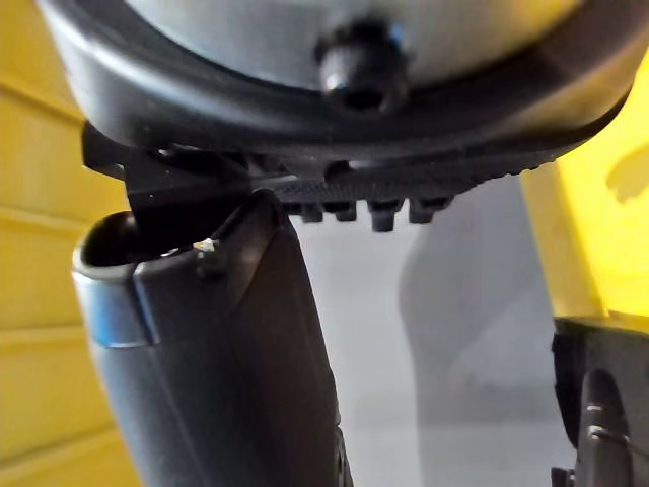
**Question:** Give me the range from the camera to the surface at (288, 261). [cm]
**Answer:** 8 cm

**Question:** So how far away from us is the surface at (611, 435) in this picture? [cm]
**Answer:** 10 cm

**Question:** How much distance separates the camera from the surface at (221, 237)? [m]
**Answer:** 0.06 m

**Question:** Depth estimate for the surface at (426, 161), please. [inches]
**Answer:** 3 in

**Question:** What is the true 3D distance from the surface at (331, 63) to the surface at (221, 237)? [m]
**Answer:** 0.04 m

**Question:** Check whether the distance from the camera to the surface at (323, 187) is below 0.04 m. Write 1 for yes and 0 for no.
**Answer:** 0

